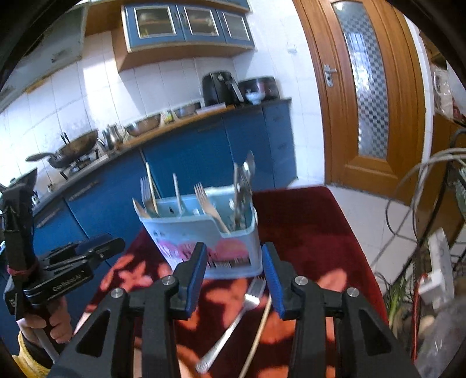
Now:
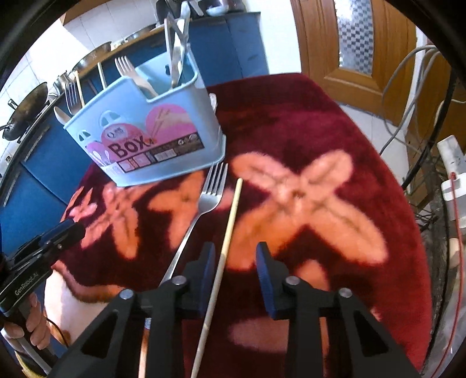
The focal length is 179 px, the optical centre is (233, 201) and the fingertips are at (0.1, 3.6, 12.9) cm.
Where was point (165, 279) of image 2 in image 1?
[218, 346]
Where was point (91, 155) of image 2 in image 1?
[160, 246]
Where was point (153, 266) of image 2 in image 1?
[208, 338]
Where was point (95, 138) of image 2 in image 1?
[170, 240]
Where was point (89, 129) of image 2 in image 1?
[167, 233]
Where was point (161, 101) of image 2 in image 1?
[230, 237]
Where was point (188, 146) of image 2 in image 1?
[240, 263]
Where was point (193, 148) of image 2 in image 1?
[243, 264]
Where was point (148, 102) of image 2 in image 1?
[222, 236]
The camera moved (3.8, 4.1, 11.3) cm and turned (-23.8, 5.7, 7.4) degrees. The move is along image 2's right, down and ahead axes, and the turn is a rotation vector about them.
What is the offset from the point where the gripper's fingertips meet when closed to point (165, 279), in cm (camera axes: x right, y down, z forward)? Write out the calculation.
Match in image 1: (218, 346)
Lens distortion: too large to triangulate
Depth by eye ≈ 14.1 cm
Right of the camera ≈ -6.0 cm
Down from the camera ≈ 6.9 cm
Offset = (right, down, depth) - fingertips = (-6.0, 6.9, 14.1) - (0.1, 3.6, 12.9) = (-6.1, 3.3, 1.2) cm
If I closed now, would that point be between the fingertips? no
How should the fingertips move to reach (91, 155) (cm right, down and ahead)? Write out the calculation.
Match in image 1: (160, 246)
Lens distortion: too large to triangulate
Depth by eye ≈ 18.4 cm
Right of the camera ≈ -19.6 cm
Down from the camera ≈ -6.5 cm
Offset = (right, down, depth) - fingertips = (-19.6, -6.5, 18.4) - (0.1, 3.6, 12.9) = (-19.7, -10.1, 5.5) cm
If I closed now, would that point be between the fingertips? no
